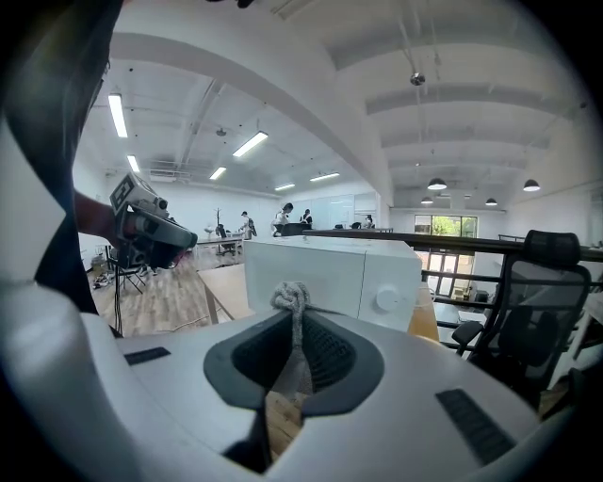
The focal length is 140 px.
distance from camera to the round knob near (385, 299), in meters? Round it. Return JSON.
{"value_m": 0.22}
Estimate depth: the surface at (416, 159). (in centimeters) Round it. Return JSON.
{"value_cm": 363}
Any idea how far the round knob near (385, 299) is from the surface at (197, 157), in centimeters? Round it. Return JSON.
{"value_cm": 618}
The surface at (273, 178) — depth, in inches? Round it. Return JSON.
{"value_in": 253}
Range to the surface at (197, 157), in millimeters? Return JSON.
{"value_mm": 3974}
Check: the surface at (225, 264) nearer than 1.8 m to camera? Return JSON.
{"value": false}
